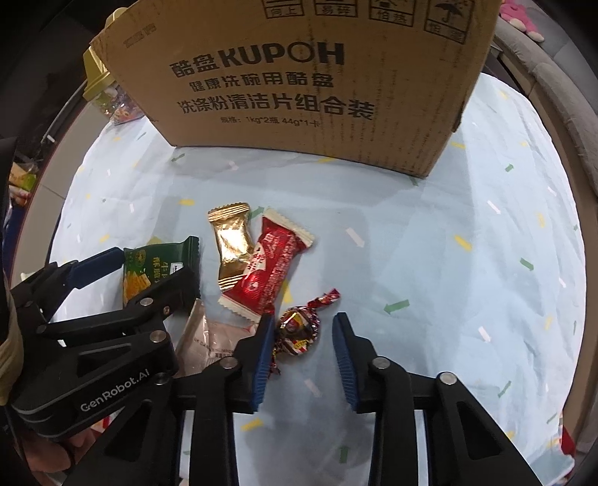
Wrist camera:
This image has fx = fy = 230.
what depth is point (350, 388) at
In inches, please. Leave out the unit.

3.1

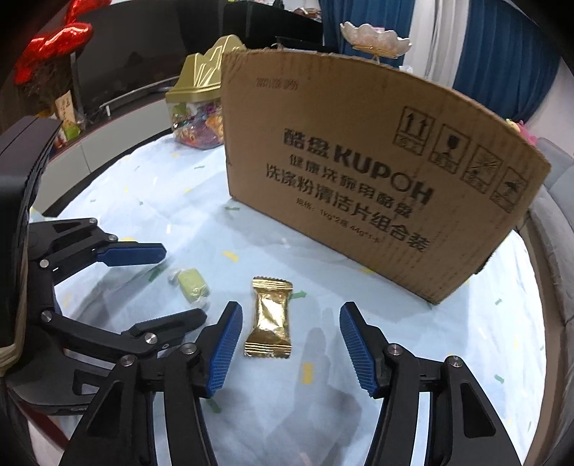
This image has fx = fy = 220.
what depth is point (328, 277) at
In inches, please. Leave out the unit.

6.8

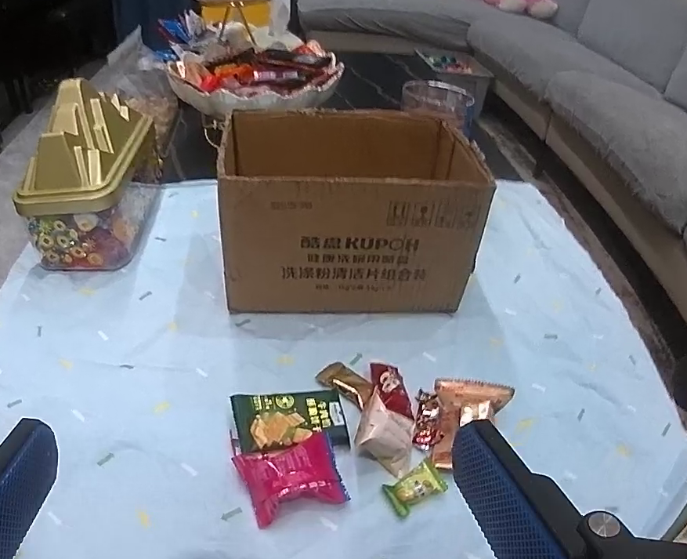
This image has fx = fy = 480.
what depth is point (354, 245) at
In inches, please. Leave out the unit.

16.3

